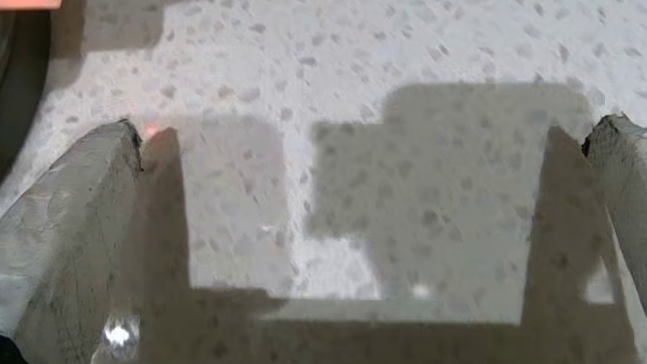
| viewer distance to the spot at pixel (594, 3) | 14.7 cm |
| closest between the spot at pixel (41, 264) and the spot at pixel (453, 177) | The spot at pixel (41, 264) |
| the spot at pixel (445, 112) depth from viewpoint | 14.1 cm |
| sensor-to-spot at pixel (182, 37) distance | 15.1 cm |
| lens-to-spot at pixel (10, 17) distance | 12.6 cm |
| the spot at pixel (65, 83) depth estimate | 14.8 cm |
